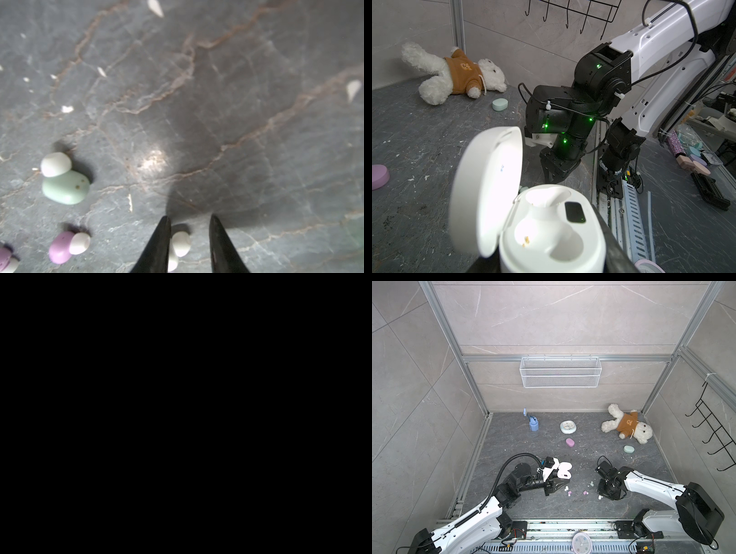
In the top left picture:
Input: Give me the side offset to the pink earbud located at x=59, y=248, measured from the fingertips. Use cm.
Output: Should be 8.7 cm to the left.
Input: In which direction and by how much should the end effector translate sideways to align with the mint-green earbud located at x=65, y=188? Use cm.
Output: It's 6.3 cm to the left.
